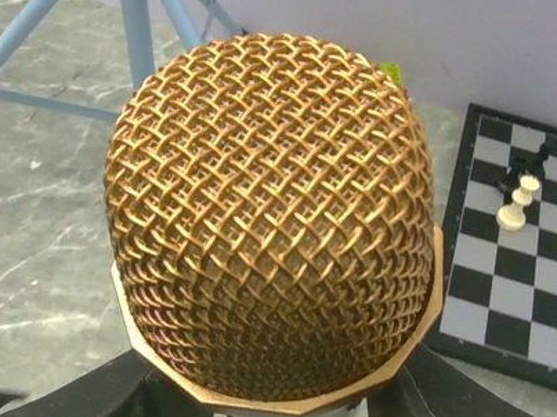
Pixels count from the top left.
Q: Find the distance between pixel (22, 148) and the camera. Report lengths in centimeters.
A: 59.1
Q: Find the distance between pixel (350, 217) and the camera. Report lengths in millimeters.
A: 75
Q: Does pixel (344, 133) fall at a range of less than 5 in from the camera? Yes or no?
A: Yes.
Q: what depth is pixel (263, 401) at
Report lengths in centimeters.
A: 8.8
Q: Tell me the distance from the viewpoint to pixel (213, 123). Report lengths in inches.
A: 3.1
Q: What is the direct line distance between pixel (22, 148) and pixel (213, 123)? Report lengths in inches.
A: 22.3
